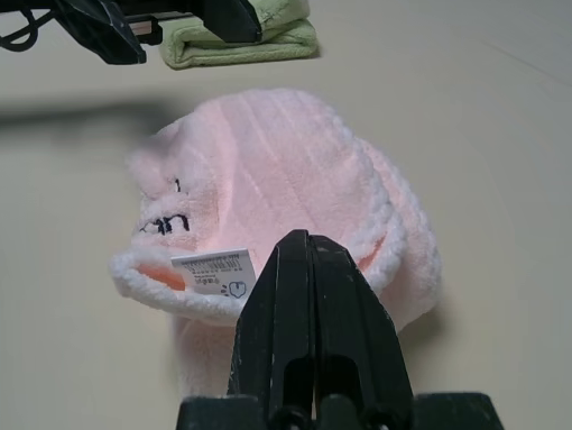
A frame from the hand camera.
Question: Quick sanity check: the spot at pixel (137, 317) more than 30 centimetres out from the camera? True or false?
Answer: False

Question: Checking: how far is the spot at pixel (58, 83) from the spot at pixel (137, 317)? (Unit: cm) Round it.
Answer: 31 centimetres

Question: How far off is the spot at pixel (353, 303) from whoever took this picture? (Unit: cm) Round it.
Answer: 9 centimetres

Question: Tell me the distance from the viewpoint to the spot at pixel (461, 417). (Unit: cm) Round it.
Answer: 6 centimetres

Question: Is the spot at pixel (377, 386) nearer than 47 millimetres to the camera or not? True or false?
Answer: False

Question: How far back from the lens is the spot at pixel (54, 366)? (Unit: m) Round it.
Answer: 0.19 metres

